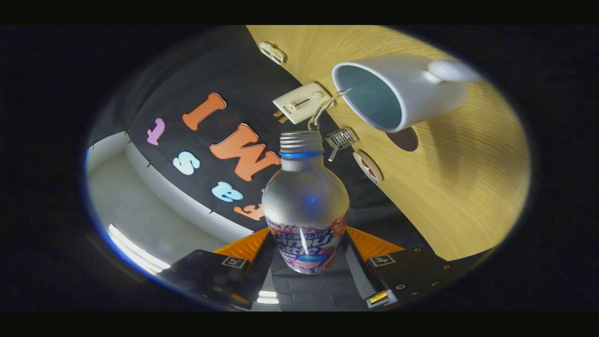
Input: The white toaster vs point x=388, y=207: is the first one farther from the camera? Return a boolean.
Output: Not visible.
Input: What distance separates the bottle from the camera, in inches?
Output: Around 3.7 inches.
